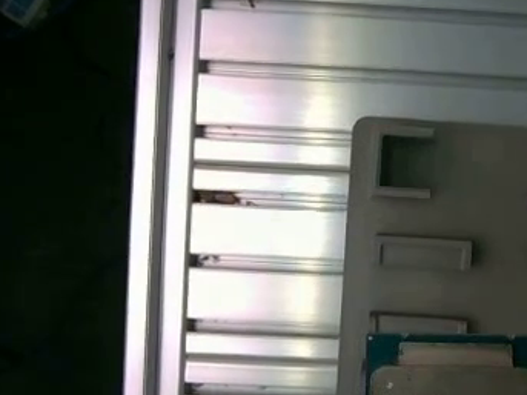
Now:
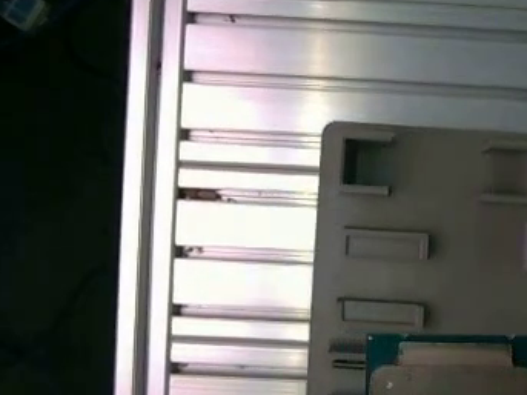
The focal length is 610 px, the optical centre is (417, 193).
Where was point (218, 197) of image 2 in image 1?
[237, 200]
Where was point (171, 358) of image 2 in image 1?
[185, 378]
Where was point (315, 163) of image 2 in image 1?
[344, 163]
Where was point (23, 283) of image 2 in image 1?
[23, 287]
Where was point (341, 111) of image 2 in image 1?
[373, 105]
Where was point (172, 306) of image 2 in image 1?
[186, 321]
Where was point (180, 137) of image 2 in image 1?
[195, 134]
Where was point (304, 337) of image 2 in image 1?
[333, 354]
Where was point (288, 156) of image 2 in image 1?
[313, 155]
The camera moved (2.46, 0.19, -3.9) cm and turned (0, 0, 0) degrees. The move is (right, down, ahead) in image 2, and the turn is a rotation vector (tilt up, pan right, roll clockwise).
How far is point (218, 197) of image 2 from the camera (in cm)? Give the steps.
In image 1: (237, 200)
Lens distortion: small
Without the rotation = (237, 200) rotated by (0, 0, 0) degrees = (237, 200)
Shift in x = 237 - 218 = 19 px
Pixels from centre = 237 - 417 = -180 px
Depth = (focal length × move right - pixels from centre × move ahead) / shift = (610 × 2.46 - (-180) × (-3.9)) / 19 = (1500.6 - 702) / 19 = 798.6 / 19 = 42.0 cm
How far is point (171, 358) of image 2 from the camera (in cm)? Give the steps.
In image 1: (185, 378)
Lens distortion: small
Without the rotation = (185, 378) rotated by (0, 0, 0) degrees = (185, 378)
Shift in y = 378 - 358 = 20 px
Pixels from centre = 378 - 193 = 185 px
Depth = (focal length × move down - pixels from centre × move ahead) / shift = (610 × 0.19 - 185 × (-3.9)) / 20 = (115.9 - (-721.5)) / 20 = 837.4 / 20 = 41.9 cm
